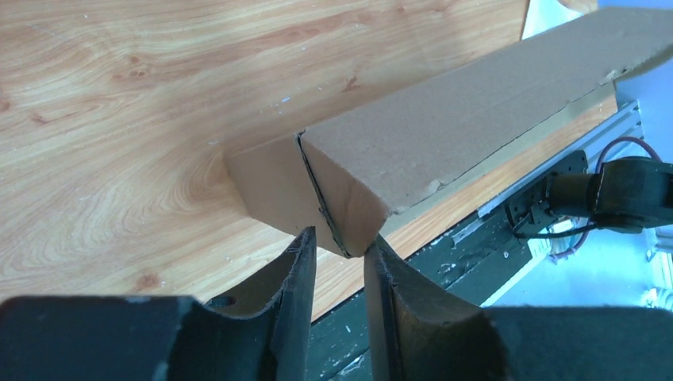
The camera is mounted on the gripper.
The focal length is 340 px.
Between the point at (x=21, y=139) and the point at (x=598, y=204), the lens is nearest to the point at (x=21, y=139).
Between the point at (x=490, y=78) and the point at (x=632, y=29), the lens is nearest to the point at (x=490, y=78).
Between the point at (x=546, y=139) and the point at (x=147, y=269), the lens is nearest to the point at (x=147, y=269).
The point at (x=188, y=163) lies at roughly 29 centimetres from the camera.
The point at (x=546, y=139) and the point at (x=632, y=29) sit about 31 centimetres from each other.
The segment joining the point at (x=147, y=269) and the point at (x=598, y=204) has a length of 50 centimetres.
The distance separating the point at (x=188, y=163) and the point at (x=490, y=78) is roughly 24 centimetres.
